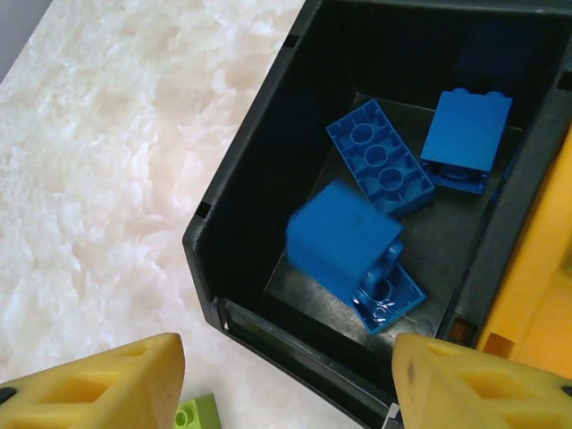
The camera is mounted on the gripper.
(1) What distance along the pointing axis separates the jaws from the black bin near (224, 206) (centimeters)? A rough figure will do.
Solution: around 8 centimeters
(2) How far off is the blurred blue brick near (344, 237) from the hand's fingertips (centimeters)? A rough figure will do.
Solution: around 7 centimeters
(3) which direction should the robot hand go, and how much, to face the black bin near (224, 206) straight on
[centimeters] A rough figure will do.
Solution: 3 centimeters to the left, 1 centimeter up
